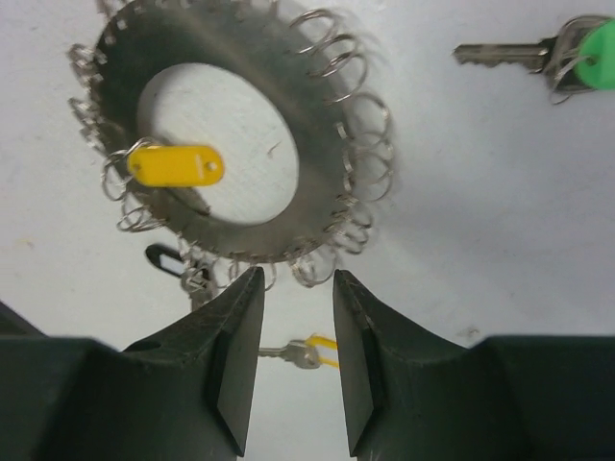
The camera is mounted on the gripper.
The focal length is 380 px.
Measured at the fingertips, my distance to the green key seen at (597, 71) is 12.8 centimeters.
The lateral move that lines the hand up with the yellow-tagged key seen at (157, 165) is 7.4 centimeters to the left.
